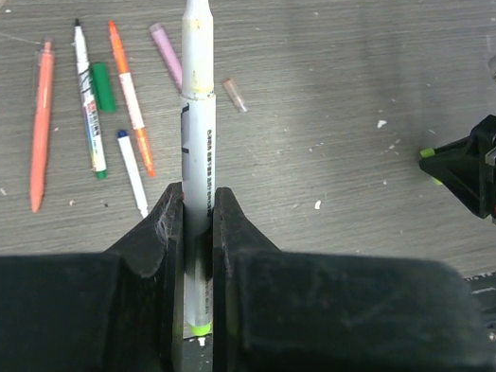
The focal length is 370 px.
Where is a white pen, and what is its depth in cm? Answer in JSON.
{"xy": [197, 97], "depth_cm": 9.8}
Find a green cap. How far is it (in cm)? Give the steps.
Location: (100, 81)
Edges: (96, 62), (107, 110)
Apparent size = √((107 − 96)² + (110 − 62)²) = 49 px
Actual size ≈ 4.1 cm
Distance = focal length × actual size / apparent size = 370 × 4.1 / 49 = 31.0 cm
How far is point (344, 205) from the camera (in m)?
0.382
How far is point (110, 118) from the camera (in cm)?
32.3
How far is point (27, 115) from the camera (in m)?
0.309
